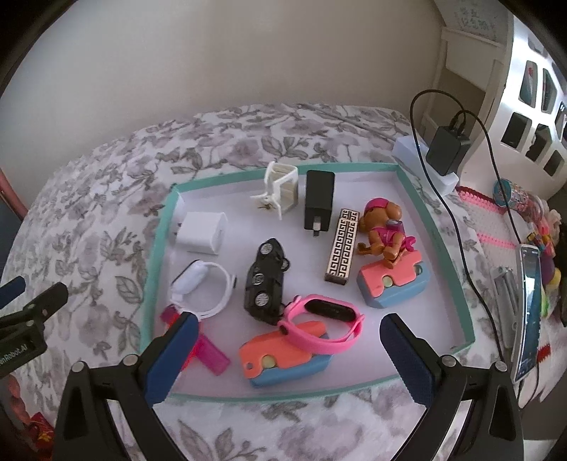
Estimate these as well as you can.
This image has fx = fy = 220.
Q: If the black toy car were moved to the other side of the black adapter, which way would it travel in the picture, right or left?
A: Right.
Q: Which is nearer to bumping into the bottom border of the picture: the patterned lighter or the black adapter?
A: The patterned lighter.
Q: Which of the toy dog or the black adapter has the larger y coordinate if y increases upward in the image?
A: The black adapter.
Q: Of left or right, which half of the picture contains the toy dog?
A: Right.
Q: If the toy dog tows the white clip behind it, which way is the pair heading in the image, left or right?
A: Right.
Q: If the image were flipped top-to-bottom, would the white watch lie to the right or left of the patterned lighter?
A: Left.
